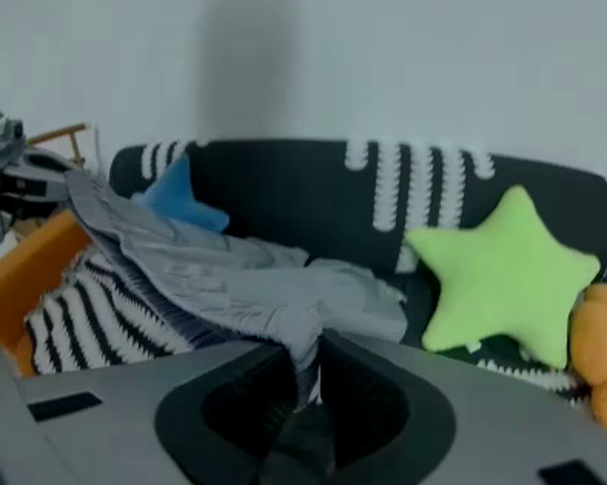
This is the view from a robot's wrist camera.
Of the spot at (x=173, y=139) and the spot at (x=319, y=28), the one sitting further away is the spot at (x=173, y=139).
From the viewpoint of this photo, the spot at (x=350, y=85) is 16.5 inches away.
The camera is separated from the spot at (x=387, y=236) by 19.2 inches.
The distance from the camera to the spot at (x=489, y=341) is 13.4 inches.
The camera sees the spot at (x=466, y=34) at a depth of 11.4 inches.
